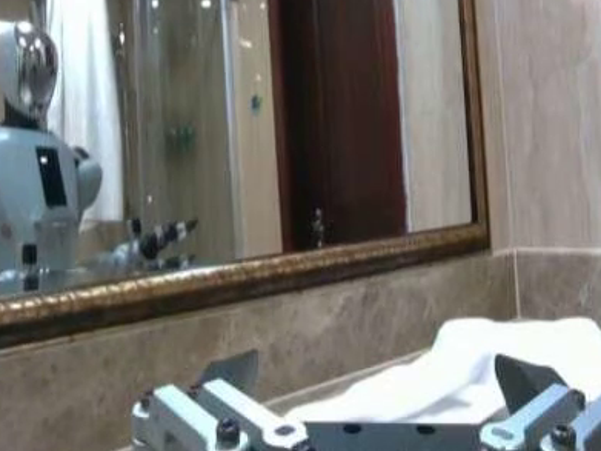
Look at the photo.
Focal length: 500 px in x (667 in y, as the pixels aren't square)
**Question:** Tell me the distance between the surface at (527, 314) and the surface at (394, 316). [feet]
**Answer:** 1.1

**Question:** Tell me the distance between the surface at (303, 122) and the surface at (34, 237). [feet]
**Answer:** 3.2

**Question:** Tell me the distance between the surface at (142, 43) and the surface at (298, 14). [feet]
**Answer:** 2.8

**Question:** Where along the depth axis is the surface at (34, 237), counting from the camera? [feet]
**Answer:** 4.5

